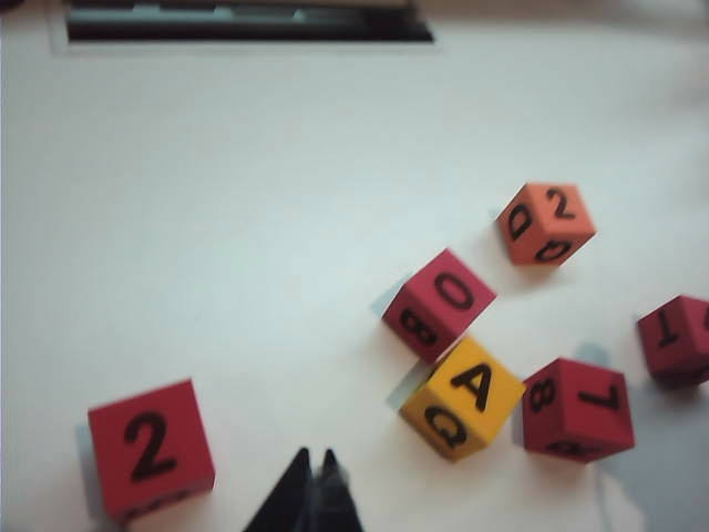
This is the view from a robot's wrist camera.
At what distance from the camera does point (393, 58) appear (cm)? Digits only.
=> 54.9
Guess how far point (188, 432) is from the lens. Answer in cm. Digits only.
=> 25.7
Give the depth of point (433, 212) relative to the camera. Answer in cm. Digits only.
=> 45.0
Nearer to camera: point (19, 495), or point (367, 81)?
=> point (19, 495)
